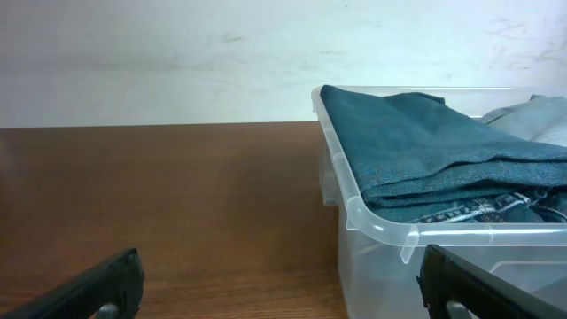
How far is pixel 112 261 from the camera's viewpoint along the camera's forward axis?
3.18 inches

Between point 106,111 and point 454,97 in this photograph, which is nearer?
point 454,97

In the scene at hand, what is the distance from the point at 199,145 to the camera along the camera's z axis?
1.747ft

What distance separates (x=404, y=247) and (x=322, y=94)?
0.228m

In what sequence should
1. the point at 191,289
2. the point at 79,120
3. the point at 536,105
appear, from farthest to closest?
1. the point at 79,120
2. the point at 536,105
3. the point at 191,289

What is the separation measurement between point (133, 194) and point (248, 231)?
18.3cm

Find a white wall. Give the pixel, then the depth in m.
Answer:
(178, 62), 0.566 m

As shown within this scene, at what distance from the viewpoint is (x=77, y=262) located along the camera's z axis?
30.1 cm

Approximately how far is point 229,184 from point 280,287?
0.188 metres

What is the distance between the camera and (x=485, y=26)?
0.568 meters

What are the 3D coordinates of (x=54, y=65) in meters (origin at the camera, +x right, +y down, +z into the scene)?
(-0.445, -0.185, 0.550)

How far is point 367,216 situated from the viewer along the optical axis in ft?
0.556

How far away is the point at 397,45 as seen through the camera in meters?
0.576

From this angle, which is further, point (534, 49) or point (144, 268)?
point (534, 49)

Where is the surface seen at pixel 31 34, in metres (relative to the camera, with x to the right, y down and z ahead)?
(-0.464, -0.232, 0.523)

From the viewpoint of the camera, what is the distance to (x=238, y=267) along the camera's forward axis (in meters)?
0.299

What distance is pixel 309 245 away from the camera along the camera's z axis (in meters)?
0.325

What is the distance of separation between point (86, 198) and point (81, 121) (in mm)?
297
